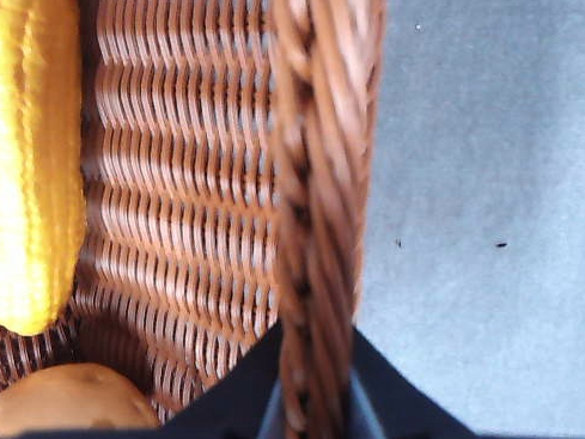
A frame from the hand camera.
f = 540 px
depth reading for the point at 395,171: 29 cm
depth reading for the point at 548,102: 27 cm
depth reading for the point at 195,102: 18 cm
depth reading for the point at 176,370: 20 cm
